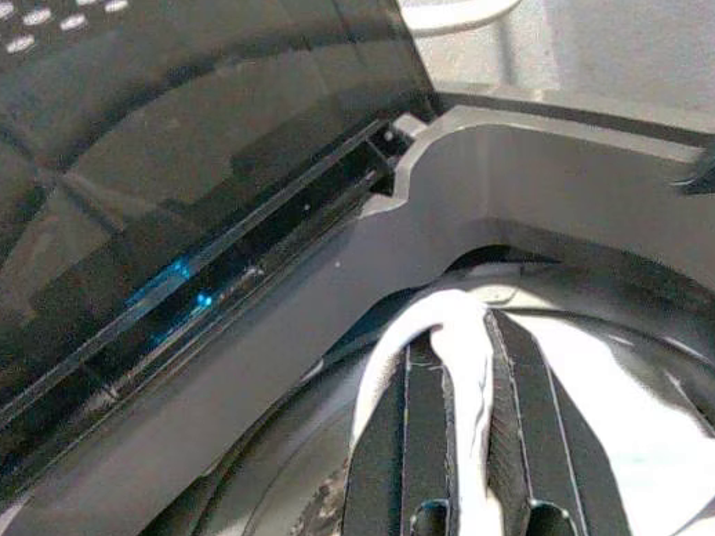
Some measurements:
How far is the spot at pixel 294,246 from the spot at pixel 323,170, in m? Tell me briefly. Approximately 0.05m.
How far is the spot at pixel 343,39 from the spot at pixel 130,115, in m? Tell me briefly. Approximately 0.13m.
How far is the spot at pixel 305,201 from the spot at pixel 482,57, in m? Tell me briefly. Approximately 0.39m.
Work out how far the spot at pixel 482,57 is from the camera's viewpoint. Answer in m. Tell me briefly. Depth: 0.63m.
